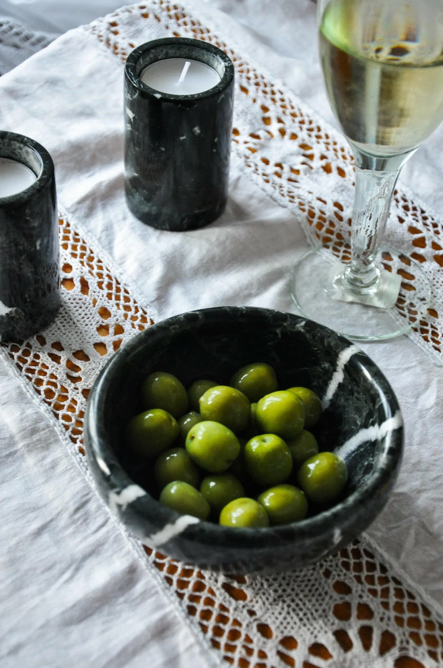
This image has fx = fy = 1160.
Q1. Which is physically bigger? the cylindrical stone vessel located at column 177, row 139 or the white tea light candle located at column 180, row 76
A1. The cylindrical stone vessel.

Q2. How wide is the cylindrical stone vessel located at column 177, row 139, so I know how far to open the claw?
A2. 52 millimeters.

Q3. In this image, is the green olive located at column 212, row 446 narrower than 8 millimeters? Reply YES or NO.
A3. NO.

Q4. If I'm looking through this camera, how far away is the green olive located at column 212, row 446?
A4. 437 millimeters.

